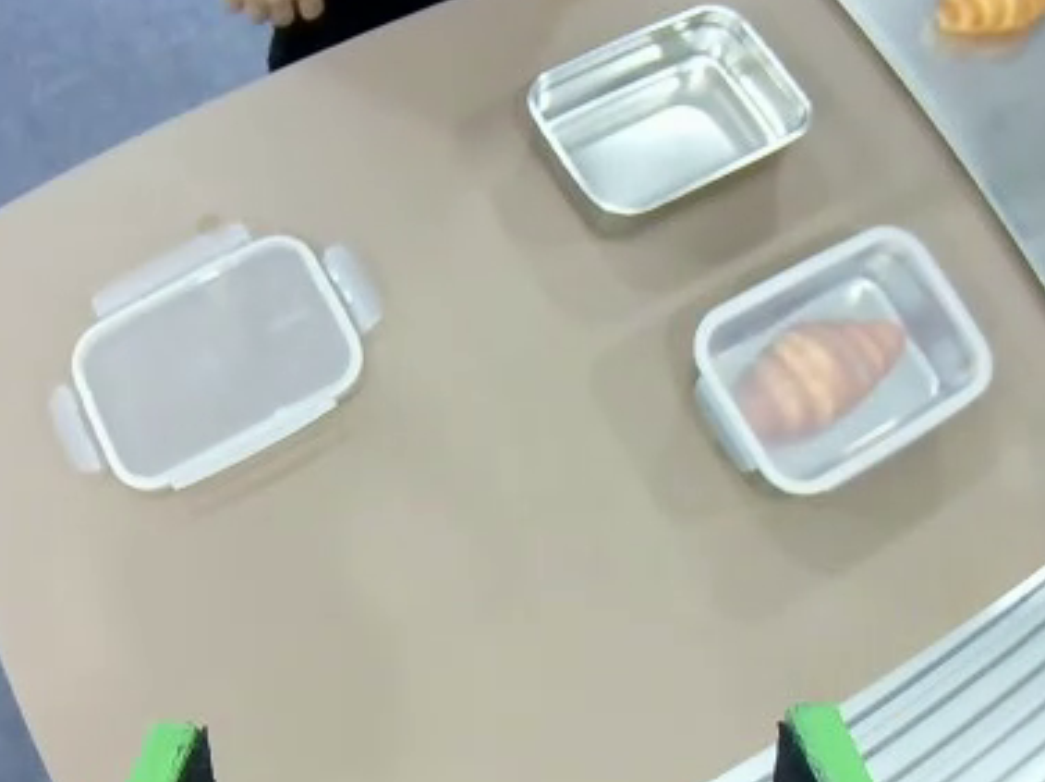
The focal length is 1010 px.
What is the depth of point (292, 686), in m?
0.619
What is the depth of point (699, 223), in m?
0.701
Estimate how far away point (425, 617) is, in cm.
63.2
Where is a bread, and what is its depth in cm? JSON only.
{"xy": [819, 370], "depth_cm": 62.9}
